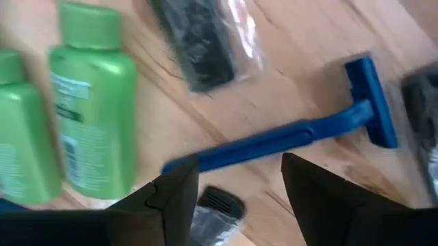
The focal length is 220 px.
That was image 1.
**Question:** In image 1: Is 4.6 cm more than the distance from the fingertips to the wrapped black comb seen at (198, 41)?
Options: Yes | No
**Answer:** No

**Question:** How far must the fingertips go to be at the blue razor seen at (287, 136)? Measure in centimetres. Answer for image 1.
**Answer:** 2.5 cm

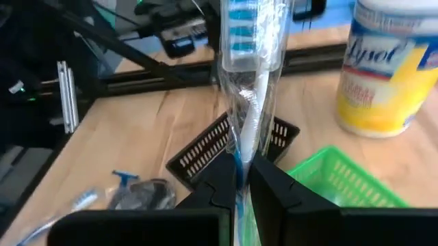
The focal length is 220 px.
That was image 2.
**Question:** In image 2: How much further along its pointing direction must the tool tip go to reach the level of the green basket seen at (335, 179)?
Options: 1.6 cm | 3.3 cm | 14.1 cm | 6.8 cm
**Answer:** 14.1 cm

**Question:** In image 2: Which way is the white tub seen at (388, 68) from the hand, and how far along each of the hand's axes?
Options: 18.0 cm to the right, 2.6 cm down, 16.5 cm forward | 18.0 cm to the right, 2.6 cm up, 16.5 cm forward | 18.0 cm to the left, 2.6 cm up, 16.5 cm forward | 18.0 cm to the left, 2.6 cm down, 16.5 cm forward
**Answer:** 18.0 cm to the right, 2.6 cm up, 16.5 cm forward

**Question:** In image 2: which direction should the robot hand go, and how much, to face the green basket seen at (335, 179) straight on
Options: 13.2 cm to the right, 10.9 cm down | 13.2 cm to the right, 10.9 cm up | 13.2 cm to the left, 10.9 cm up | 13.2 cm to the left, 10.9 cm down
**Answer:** 13.2 cm to the right, 10.9 cm down

